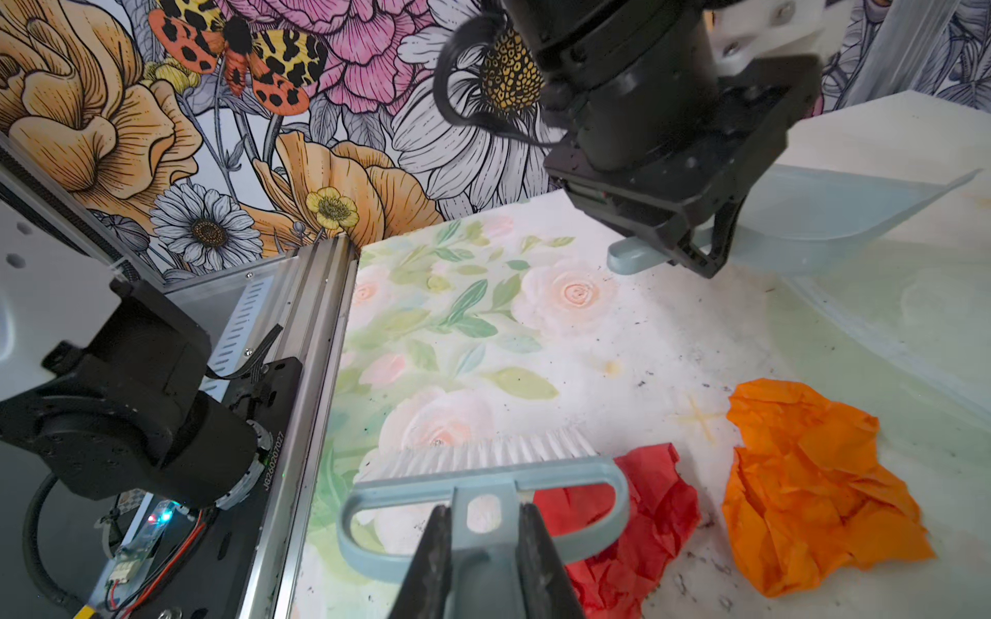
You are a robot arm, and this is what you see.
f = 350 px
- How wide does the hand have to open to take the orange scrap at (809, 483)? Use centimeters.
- 8.7 cm
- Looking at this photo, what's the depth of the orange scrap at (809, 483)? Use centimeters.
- 17.2 cm
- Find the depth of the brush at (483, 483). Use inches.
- 3.8 in
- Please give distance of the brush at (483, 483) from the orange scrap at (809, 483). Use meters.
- 0.181 m
